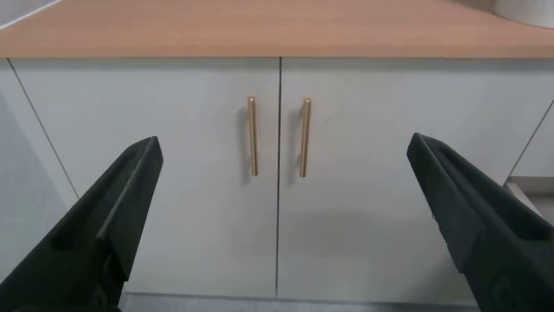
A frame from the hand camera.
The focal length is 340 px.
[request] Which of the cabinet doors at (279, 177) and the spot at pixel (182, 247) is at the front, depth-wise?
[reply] cabinet doors at (279, 177)
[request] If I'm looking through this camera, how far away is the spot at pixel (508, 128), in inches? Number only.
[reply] 21.4
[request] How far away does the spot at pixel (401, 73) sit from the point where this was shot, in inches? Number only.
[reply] 19.0
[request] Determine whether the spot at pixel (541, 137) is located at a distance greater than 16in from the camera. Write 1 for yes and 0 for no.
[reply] 1
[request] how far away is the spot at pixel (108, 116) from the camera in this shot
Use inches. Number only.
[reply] 21.0
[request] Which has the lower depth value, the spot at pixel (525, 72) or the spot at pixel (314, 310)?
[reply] spot at pixel (525, 72)
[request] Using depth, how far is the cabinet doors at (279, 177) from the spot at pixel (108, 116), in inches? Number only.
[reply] 12.1
